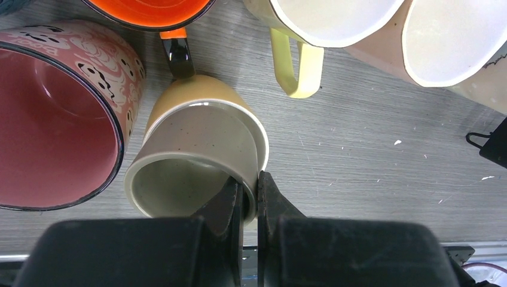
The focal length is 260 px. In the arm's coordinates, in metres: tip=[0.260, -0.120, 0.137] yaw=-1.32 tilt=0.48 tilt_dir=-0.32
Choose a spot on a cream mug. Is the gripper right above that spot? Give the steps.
Cream mug: pixel (206, 137)
Spot straight below the gripper: (216, 107)
Offset right in the image ≈ -0.022 m
Offset up in the image ≈ 0.030 m (measured parallel to the ground, though from here the point appears below the landing spot)
Image right, in the arm's axes = (cos(yaw), sin(yaw)) = (cos(-1.32), sin(-1.32)) = (0.248, -0.969)
Image up, in the arm's axes = (-sin(yaw), cos(yaw)) = (0.969, 0.248)
Move = offset right × image right + offset up × image up = -0.022 × (0.248, -0.969) + 0.030 × (0.969, 0.248) = (0.024, 0.029) m
Goal = tip + move = (0.260, -0.120) + (0.024, 0.029) = (0.284, -0.091) m
Length of the move = √(0.024² + 0.029²) = 0.038 m
Lined up (within 0.02 m)? 0.038 ≥ 0.02, so no
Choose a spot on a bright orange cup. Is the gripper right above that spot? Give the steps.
Bright orange cup: pixel (162, 16)
Spot straight below the gripper: (216, 107)
Offset right in the image ≈ -0.037 m
Offset up in the image ≈ 0.083 m
Image right, in the arm's axes = (cos(yaw), sin(yaw)) = (cos(-1.32), sin(-1.32)) = (0.248, -0.969)
Image up, in the arm's axes = (-sin(yaw), cos(yaw)) = (0.969, 0.248)
Move = offset right × image right + offset up × image up = -0.037 × (0.248, -0.969) + 0.083 × (0.969, 0.248) = (0.071, 0.056) m
Goal = tip + move = (0.260, -0.120) + (0.071, 0.056) = (0.331, -0.064) m
Length of the move = √(0.071² + 0.056²) = 0.090 m
Lined up (within 0.02 m)? 0.090 ≥ 0.02, so no
